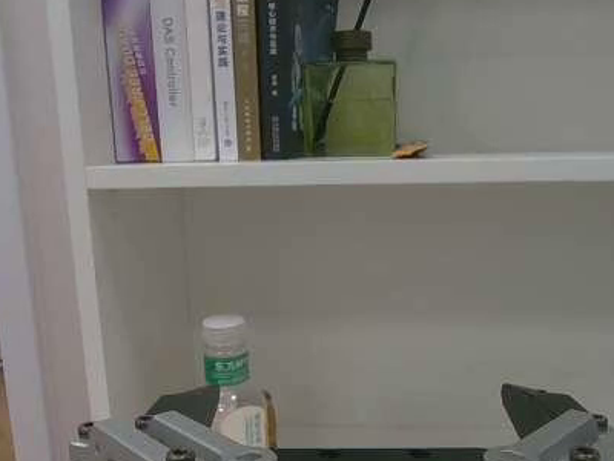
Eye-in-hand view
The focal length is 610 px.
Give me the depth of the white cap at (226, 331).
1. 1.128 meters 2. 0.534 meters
2. 0.534 meters
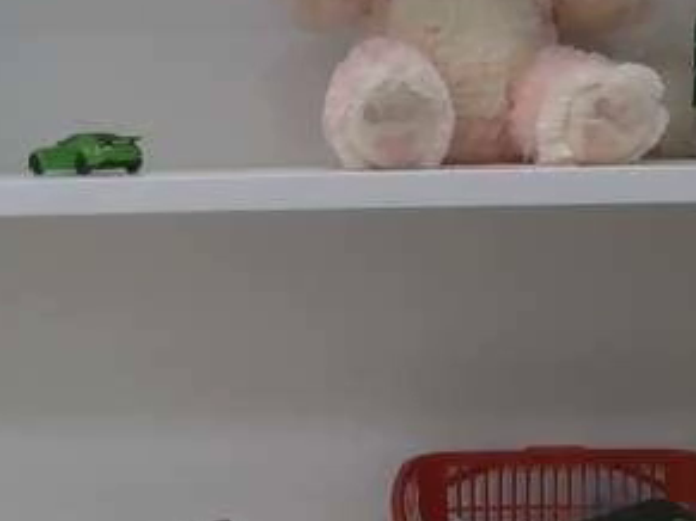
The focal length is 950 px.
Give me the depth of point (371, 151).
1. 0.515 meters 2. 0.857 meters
1. 0.515 meters
